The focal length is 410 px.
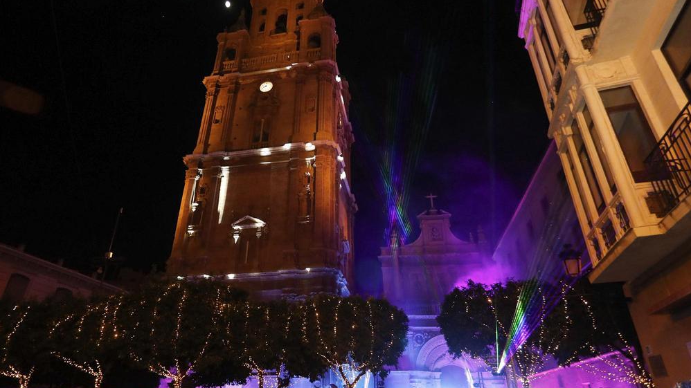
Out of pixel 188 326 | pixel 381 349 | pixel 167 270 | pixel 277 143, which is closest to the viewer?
pixel 188 326

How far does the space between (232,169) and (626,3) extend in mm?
33306

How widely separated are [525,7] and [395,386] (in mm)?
28044

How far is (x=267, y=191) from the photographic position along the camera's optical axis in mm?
36642

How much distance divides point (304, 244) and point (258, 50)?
2403cm

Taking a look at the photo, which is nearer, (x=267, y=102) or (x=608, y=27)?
(x=608, y=27)

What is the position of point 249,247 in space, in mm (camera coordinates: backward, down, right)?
(-34546, 4552, -8170)

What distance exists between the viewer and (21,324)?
2089 cm

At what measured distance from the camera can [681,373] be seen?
9703 millimetres

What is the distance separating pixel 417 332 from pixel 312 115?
21.4m

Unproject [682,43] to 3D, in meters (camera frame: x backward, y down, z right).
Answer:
(-8.62, -2.97, 6.62)

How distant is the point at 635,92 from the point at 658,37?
1170 mm

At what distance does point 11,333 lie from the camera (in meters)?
20.5

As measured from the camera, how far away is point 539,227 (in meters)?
28.7

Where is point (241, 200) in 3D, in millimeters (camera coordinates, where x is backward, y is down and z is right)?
(-36680, 548, -9426)

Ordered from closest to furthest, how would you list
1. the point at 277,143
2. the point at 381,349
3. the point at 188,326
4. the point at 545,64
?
the point at 545,64 < the point at 188,326 < the point at 381,349 < the point at 277,143

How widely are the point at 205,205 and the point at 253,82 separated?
14.4m

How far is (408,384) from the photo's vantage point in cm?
3234

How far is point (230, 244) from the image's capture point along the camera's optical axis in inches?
1370

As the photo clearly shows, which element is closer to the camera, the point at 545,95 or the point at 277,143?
the point at 545,95

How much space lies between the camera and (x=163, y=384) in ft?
100

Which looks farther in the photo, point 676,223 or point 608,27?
point 608,27

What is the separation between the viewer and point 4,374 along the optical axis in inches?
839
